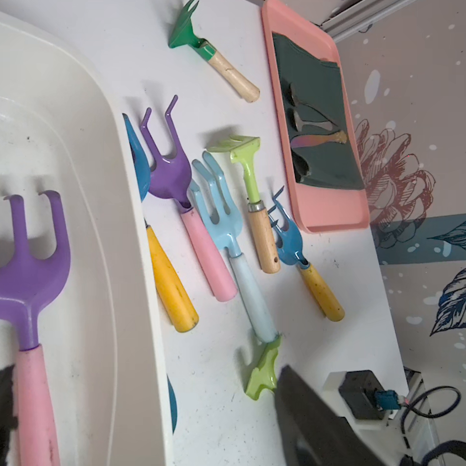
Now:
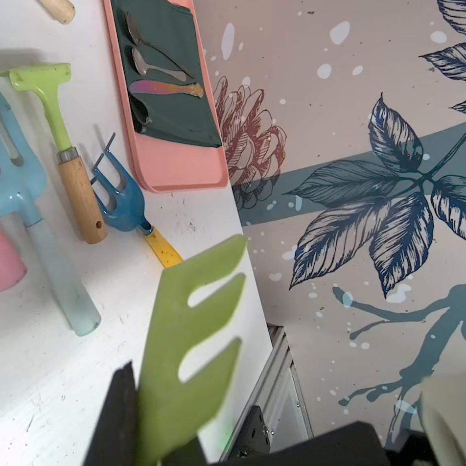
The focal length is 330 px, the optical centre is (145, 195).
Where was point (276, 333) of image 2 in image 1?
[412, 378]
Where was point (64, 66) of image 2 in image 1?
[256, 140]
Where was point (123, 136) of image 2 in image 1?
[286, 185]
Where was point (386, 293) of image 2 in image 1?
out of view
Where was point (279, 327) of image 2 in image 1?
[415, 372]
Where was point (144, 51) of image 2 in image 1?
[301, 111]
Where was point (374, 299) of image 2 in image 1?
out of view
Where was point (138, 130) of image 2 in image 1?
[298, 180]
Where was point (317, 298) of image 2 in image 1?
[465, 349]
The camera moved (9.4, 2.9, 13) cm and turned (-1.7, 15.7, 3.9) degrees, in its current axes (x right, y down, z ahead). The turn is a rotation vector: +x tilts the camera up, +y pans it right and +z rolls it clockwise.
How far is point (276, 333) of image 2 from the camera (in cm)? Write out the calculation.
Match in image 1: (412, 378)
Lens distortion: small, but non-square pixels can throw off triangulation
Depth by eye ≈ 69.5 cm
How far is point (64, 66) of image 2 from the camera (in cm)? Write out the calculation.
Match in image 1: (256, 140)
Lens distortion: small, but non-square pixels can throw off triangulation
Depth by eye ≈ 30.7 cm
